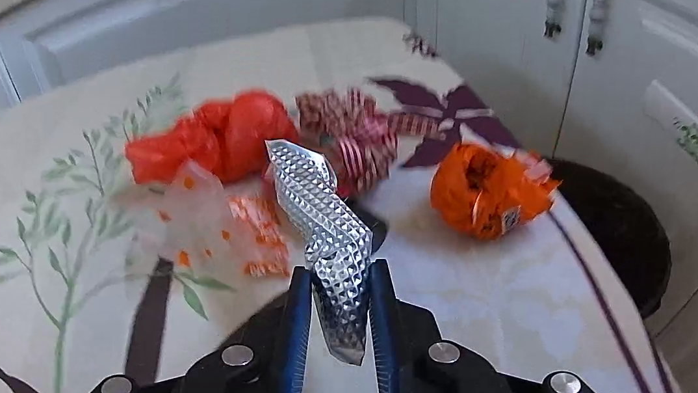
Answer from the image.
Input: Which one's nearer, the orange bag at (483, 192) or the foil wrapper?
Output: The foil wrapper sits closer.
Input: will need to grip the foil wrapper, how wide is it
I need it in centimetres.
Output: Maybe 2.2cm.
